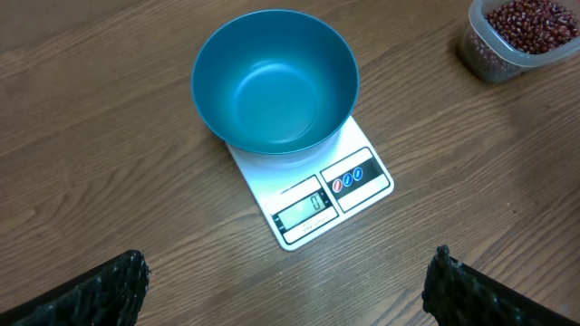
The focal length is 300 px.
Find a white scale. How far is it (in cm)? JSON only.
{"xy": [317, 185], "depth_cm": 34.2}
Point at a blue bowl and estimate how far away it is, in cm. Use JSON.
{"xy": [276, 80], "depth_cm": 36.0}
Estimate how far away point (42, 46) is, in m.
0.43
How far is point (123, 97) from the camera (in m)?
0.40
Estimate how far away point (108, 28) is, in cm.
44.2
